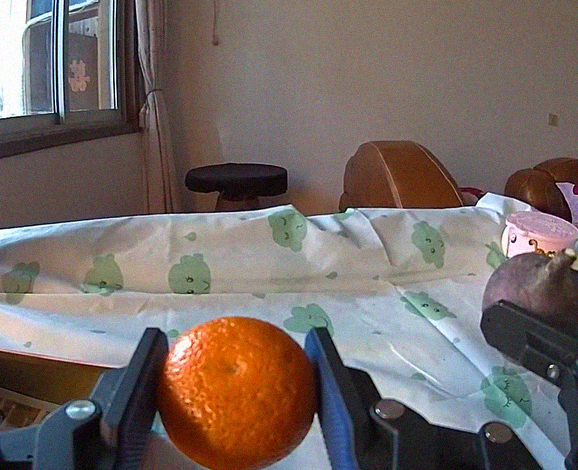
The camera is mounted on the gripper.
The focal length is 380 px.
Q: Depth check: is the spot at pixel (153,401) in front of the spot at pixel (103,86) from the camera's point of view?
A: Yes
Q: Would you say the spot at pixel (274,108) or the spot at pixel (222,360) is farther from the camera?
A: The spot at pixel (274,108)
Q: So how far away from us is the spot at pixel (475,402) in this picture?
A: 9.0 inches
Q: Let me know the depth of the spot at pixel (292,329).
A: 12.9 inches
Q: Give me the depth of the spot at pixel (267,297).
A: 14.6 inches
